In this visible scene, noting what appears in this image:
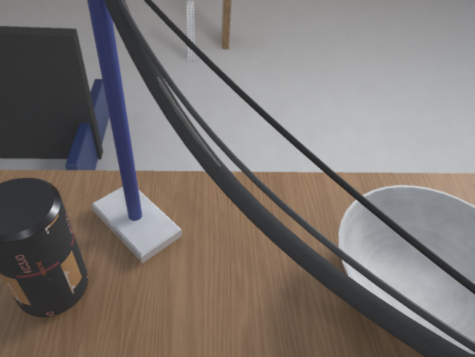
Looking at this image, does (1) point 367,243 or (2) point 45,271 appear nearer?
(2) point 45,271

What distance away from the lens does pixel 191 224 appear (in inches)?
18.53

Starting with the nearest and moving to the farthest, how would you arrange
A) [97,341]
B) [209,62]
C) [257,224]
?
[209,62] < [257,224] < [97,341]

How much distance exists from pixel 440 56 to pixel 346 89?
0.855 m

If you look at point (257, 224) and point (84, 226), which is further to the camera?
point (84, 226)

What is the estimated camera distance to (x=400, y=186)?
0.453 metres

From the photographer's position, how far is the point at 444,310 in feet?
1.348

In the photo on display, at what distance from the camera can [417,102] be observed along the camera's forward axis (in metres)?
2.363

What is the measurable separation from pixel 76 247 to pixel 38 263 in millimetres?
47

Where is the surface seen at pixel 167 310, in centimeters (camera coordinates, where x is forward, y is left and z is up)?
(39.7, 6.7, -12.6)

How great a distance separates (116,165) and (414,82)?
1.820m

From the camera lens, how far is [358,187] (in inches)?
20.89

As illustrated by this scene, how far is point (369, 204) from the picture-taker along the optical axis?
19.6 centimetres

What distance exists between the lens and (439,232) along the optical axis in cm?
45.8

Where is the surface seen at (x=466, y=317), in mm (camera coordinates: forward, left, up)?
(403, -222, -134)

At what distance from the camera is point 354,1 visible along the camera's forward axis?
10.921 feet

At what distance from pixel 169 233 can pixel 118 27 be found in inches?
9.05
